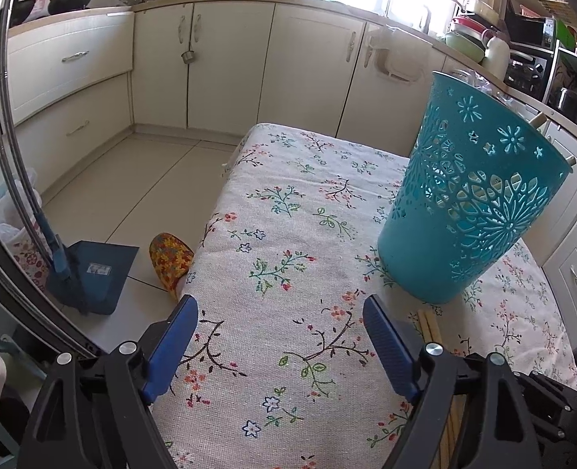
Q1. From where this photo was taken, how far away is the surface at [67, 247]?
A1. around 55.1cm

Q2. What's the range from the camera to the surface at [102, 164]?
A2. around 90.4cm

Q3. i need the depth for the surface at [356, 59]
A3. around 78.4cm

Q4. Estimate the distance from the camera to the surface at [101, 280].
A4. around 51.8cm

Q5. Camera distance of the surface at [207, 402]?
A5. around 10.0cm

